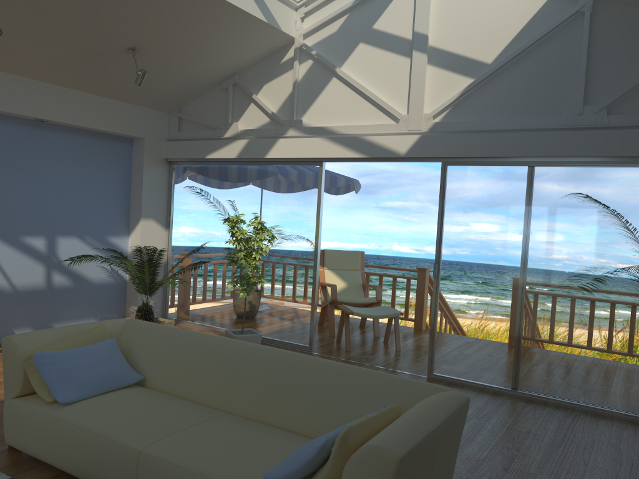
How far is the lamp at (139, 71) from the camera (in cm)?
522.2
